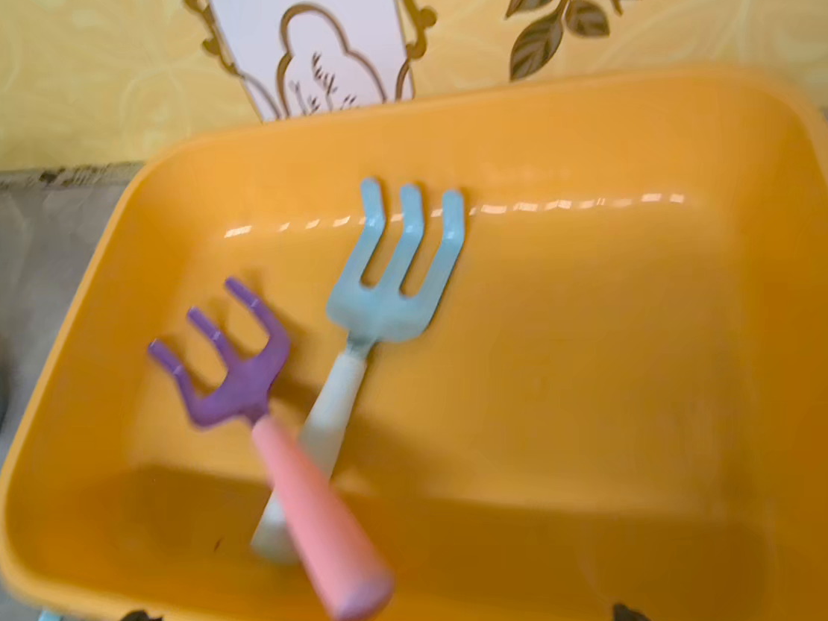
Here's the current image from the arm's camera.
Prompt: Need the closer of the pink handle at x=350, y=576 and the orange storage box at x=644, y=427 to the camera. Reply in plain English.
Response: The pink handle is nearer.

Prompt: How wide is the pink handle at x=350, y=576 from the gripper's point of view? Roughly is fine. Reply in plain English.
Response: Just about 23mm.

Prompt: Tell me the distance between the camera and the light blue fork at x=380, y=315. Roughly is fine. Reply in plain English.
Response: Approximately 286mm.

